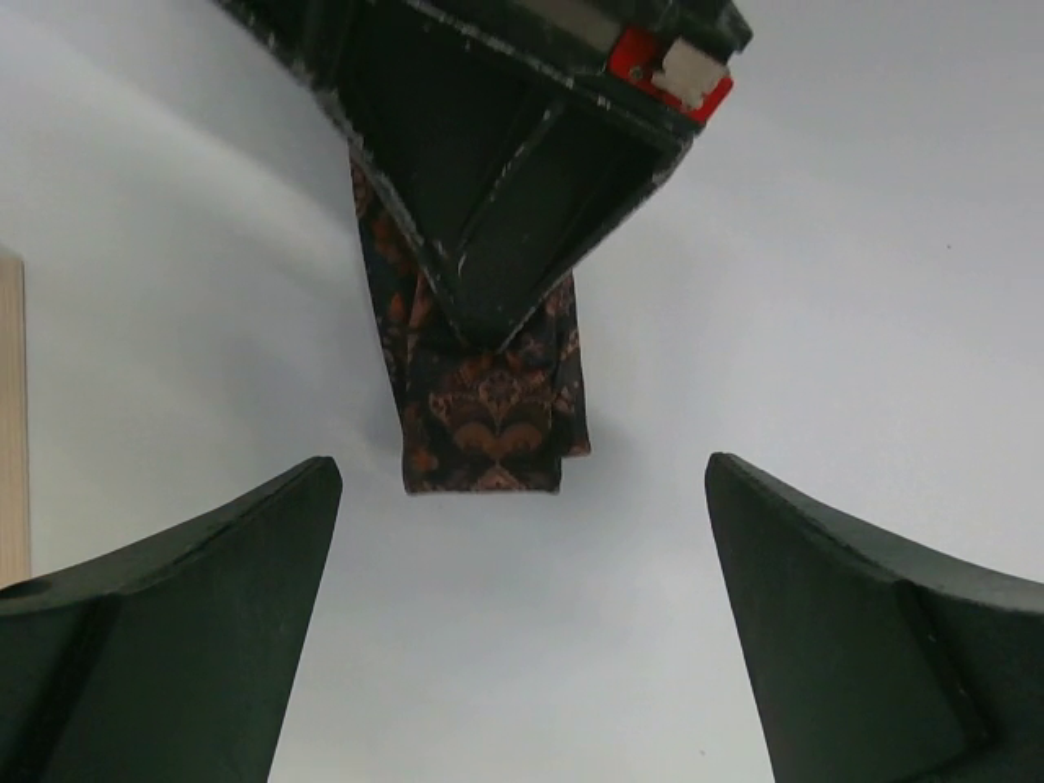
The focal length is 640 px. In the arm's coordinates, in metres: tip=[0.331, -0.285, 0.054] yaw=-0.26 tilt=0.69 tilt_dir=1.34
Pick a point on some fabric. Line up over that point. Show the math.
Fabric: pixel (491, 423)
Spot straight below the gripper: (517, 449)
Offset right in the image: about -0.006 m
Offset up in the image: about 0.007 m
Image right, in the arm's axes = (cos(yaw), sin(yaw)) = (cos(-0.26), sin(-0.26)) = (0.966, -0.257)
Image up, in the arm's axes = (-sin(yaw), cos(yaw)) = (0.257, 0.966)
Move = offset right * image right + offset up * image up = -0.006 * (0.966, -0.257) + 0.007 * (0.257, 0.966) = (-0.004, 0.008) m
Goal = tip + move = (0.331, -0.285) + (-0.004, 0.008) = (0.327, -0.277) m
Length of the move = sqrt((-0.004)^2 + 0.008^2) = 0.009 m
Already lined up (within 0.02 m)? 0.009 < 0.02, so yes
